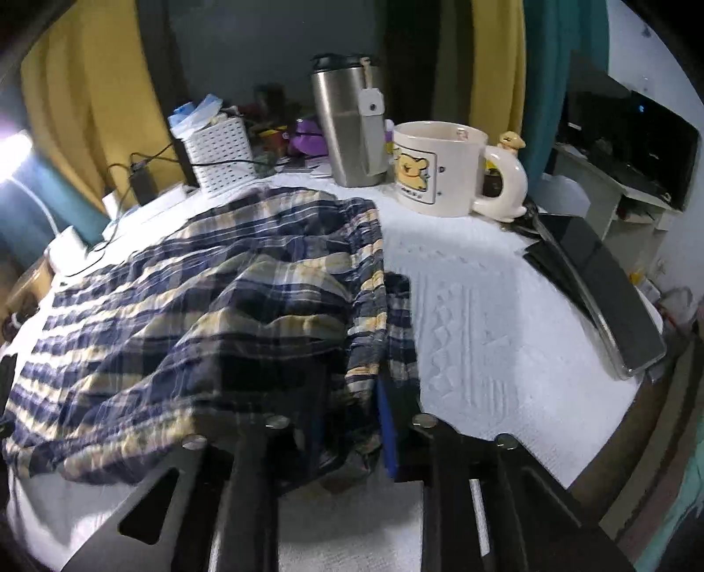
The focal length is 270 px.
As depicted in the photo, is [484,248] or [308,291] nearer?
[308,291]

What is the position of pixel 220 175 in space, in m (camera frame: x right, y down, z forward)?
(-0.202, -0.198, 0.359)

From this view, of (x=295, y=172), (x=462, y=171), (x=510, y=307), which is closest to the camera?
(x=510, y=307)

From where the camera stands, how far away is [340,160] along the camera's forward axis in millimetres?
292

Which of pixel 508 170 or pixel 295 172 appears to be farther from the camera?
pixel 295 172

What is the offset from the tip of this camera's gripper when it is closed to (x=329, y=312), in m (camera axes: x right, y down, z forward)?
(-0.012, -0.031, 0.010)

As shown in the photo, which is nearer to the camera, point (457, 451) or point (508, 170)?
point (457, 451)

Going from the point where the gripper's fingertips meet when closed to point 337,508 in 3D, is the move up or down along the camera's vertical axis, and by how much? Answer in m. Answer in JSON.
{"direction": "down", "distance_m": 0.062}

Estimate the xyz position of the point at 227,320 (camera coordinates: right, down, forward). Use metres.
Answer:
(-0.055, 0.008, 0.114)

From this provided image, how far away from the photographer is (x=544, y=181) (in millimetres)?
591

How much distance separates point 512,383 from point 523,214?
0.162 metres

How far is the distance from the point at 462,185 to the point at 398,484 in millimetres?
242

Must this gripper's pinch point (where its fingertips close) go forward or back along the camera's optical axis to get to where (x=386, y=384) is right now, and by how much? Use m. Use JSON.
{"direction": "back", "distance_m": 0.029}

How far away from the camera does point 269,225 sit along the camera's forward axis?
0.660ft

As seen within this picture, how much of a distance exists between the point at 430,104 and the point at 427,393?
63.3 cm

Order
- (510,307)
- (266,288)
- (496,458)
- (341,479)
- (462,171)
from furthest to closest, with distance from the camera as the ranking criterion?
(462,171) → (510,307) → (266,288) → (341,479) → (496,458)

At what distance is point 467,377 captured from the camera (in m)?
0.139

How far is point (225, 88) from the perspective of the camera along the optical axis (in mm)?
341

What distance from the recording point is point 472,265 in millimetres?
197

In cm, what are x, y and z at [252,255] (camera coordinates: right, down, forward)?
(-6.8, -3.2, 18.1)

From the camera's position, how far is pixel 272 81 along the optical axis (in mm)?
377

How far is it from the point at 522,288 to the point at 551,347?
0.053m

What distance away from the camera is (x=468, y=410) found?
126 mm

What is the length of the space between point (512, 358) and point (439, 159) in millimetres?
173

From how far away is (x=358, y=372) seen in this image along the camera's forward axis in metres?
0.111

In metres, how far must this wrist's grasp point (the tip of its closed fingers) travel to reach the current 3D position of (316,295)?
0.045

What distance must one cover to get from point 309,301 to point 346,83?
23.3 centimetres
